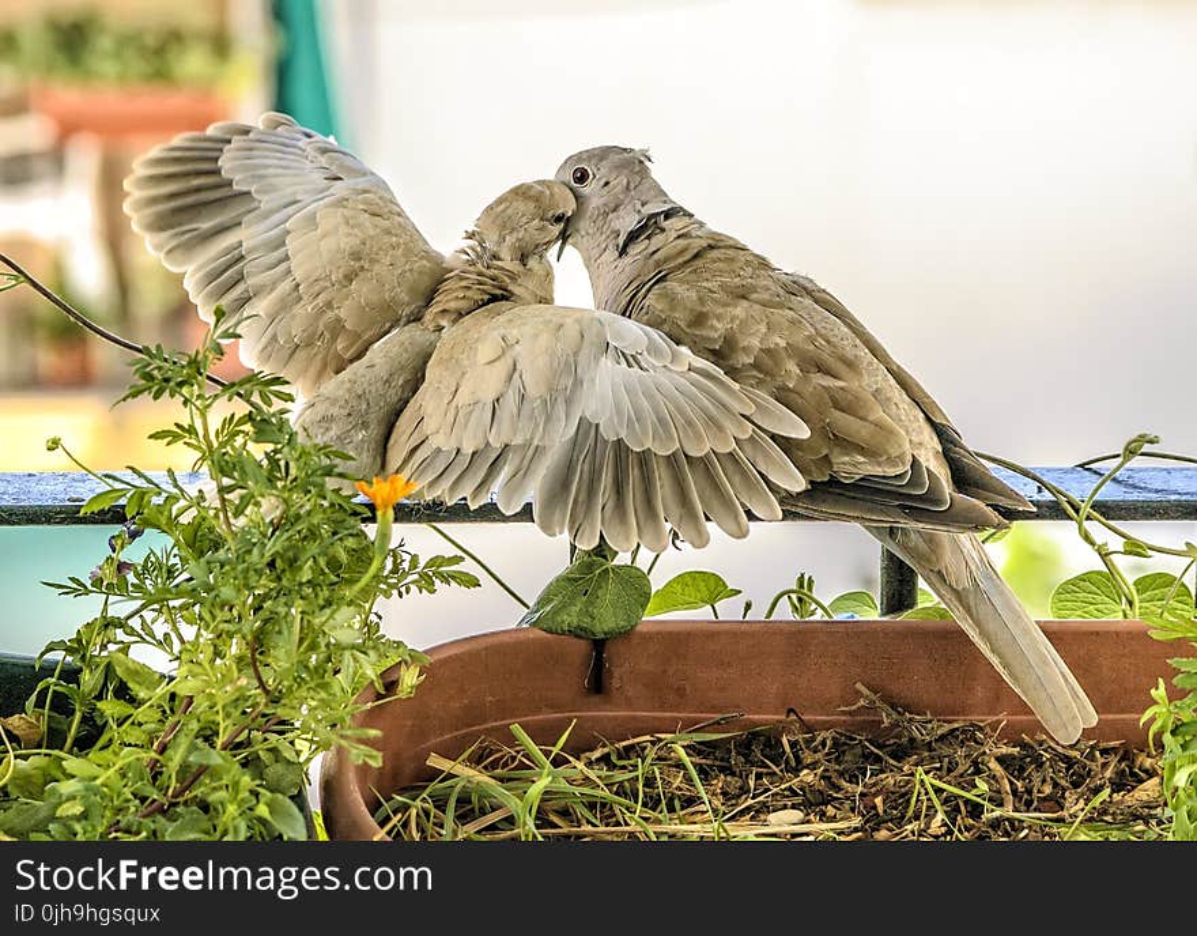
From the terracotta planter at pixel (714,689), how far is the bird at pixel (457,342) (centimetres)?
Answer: Approx. 17.9 centimetres
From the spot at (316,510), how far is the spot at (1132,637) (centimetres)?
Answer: Approx. 35.8 centimetres
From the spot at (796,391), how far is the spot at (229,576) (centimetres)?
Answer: Approx. 25.8 centimetres
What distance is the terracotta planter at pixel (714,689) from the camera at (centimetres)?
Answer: Approx. 84.6 centimetres
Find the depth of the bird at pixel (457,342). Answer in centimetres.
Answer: Approx. 79.9 centimetres
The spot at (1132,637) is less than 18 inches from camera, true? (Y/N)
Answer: N
